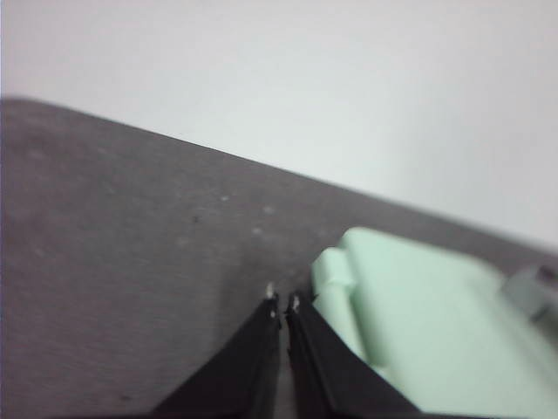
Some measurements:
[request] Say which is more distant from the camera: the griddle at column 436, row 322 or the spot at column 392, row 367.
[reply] the griddle at column 436, row 322
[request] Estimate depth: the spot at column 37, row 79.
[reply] 24.9 inches
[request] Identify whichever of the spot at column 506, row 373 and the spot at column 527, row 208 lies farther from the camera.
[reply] the spot at column 527, row 208
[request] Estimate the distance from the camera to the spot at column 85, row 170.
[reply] 18.8 inches
